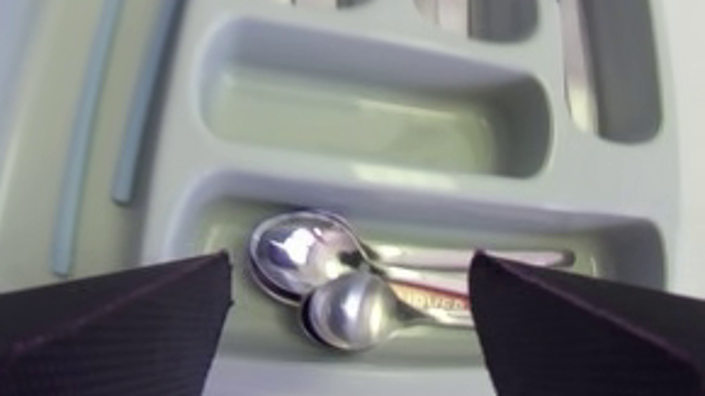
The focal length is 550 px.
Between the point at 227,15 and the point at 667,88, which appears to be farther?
the point at 667,88

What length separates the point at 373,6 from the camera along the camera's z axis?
0.182 m

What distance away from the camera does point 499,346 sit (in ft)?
0.324

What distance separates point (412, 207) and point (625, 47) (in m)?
0.135

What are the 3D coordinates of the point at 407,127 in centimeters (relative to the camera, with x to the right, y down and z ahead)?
(2.1, -2.7, 21.3)

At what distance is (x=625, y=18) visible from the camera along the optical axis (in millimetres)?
230

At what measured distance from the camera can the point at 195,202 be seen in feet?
0.538

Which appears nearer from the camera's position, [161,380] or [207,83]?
[161,380]

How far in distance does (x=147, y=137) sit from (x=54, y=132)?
0.124ft

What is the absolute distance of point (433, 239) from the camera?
20.9cm

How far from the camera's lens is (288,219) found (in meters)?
0.185

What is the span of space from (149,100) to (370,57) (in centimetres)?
8.5

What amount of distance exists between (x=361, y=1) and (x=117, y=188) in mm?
112

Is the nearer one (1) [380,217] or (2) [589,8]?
(1) [380,217]

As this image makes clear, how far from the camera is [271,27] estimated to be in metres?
0.174

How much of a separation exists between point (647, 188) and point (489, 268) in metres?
0.136

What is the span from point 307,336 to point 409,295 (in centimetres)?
4.0

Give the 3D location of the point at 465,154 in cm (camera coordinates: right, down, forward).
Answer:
(4.5, -1.7, 21.5)

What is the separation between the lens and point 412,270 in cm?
20.4

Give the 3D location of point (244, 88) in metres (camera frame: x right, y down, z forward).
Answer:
(-0.040, -0.040, 0.197)

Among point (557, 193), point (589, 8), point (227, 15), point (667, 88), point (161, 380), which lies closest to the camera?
point (161, 380)

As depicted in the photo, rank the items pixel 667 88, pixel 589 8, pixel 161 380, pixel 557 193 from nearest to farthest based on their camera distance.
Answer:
pixel 161 380, pixel 557 193, pixel 667 88, pixel 589 8

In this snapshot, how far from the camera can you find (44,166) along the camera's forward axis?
0.184 meters
